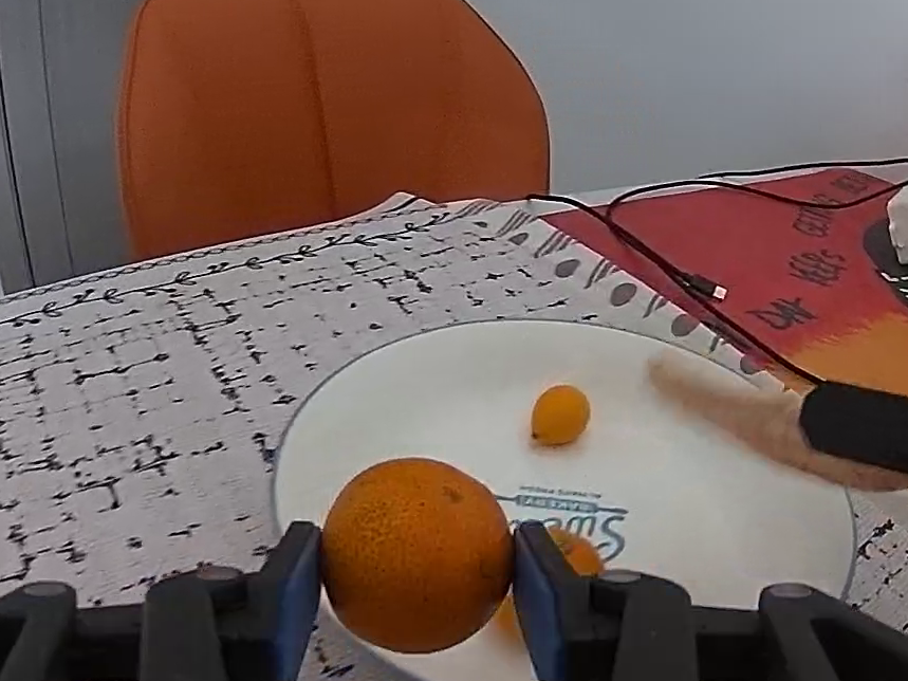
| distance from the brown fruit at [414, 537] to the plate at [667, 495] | 199 millimeters |
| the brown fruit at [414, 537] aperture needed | 33 millimeters |
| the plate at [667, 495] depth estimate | 300 millimeters |
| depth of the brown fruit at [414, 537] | 129 millimeters |
